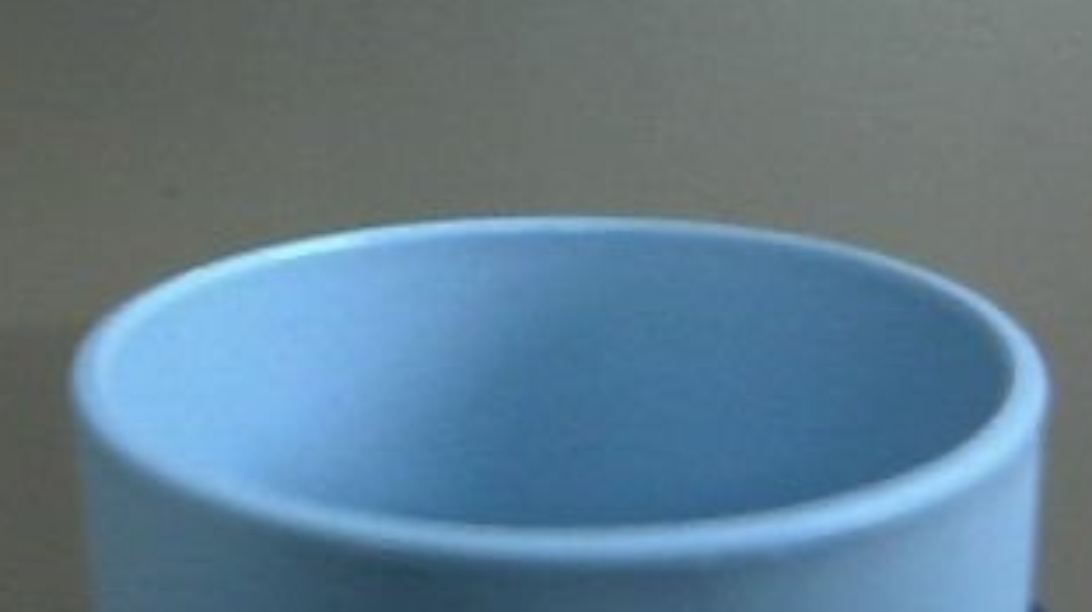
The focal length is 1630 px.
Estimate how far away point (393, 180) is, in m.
0.216
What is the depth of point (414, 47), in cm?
21.7
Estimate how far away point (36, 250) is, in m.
0.202
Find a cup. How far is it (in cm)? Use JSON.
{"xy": [561, 568], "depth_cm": 13.6}
